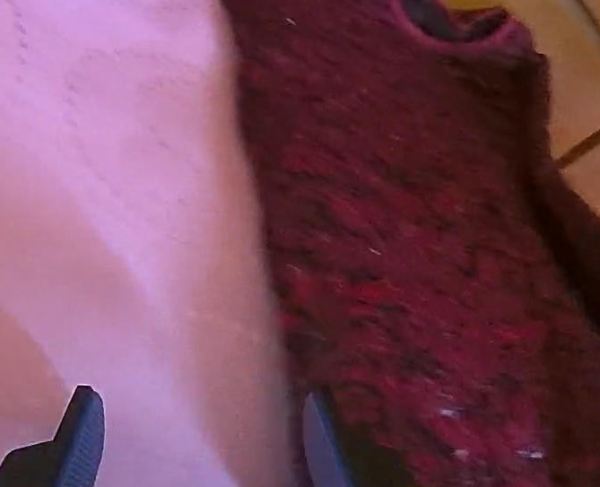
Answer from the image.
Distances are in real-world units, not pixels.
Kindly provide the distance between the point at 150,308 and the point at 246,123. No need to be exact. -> 10 centimeters.
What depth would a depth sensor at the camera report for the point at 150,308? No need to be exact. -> 15 centimeters.
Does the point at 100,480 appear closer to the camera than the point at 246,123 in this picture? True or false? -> True.
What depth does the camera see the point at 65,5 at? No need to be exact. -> 19 centimeters.
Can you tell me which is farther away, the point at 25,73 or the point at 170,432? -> The point at 25,73.
